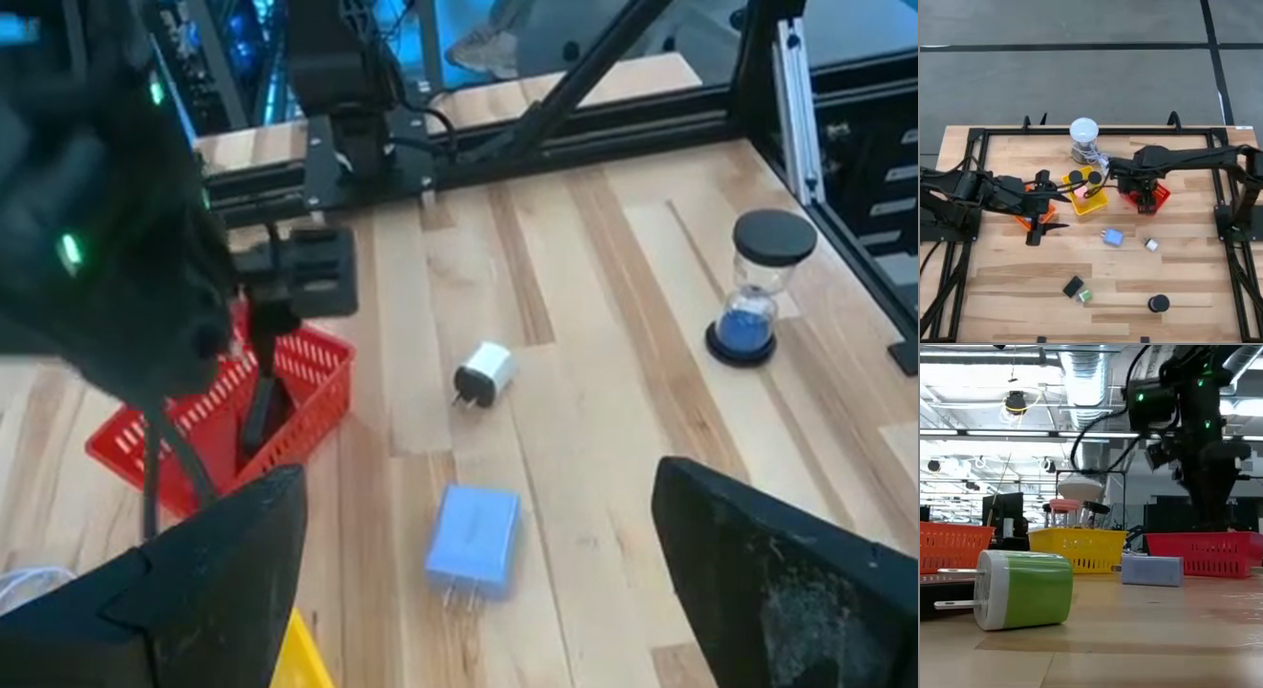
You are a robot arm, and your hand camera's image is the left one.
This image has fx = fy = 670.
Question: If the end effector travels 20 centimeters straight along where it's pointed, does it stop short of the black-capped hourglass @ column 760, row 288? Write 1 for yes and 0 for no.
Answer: 1

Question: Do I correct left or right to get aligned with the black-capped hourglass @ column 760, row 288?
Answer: Confirmed: right.

